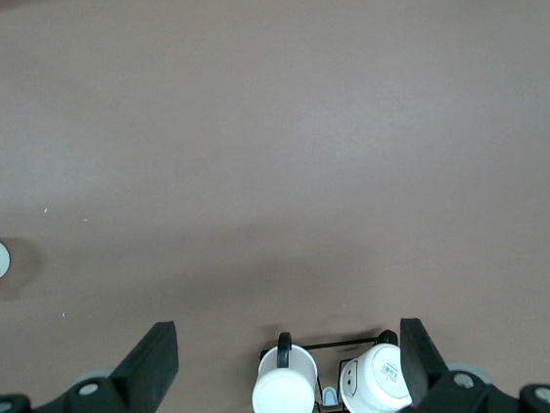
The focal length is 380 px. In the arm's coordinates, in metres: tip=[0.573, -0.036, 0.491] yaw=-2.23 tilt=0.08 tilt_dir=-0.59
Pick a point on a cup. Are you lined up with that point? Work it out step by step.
Cup: pixel (283, 397)
Going straight down, the gripper lands at: (307, 212)
Offset right in the picture ≈ -0.034 m
Offset up in the picture ≈ -0.235 m
Picture right, in the arm's axes = (cos(yaw), sin(yaw)) = (cos(-2.23), sin(-2.23)) = (-0.612, -0.790)
Picture up, in the arm's axes = (-sin(yaw), cos(yaw)) = (0.790, -0.612)
Move = offset right * picture right + offset up * picture up = -0.034 * (-0.612, -0.790) + (-0.235) * (0.790, -0.612) = (-0.165, 0.171) m
Target = tip + move = (0.573, -0.036) + (-0.165, 0.171) = (0.408, 0.135) m
Distance to move = sqrt((-0.165)^2 + 0.171^2) = 0.238 m
Lined up (within 0.02 m)? 0.238 >= 0.02, so no
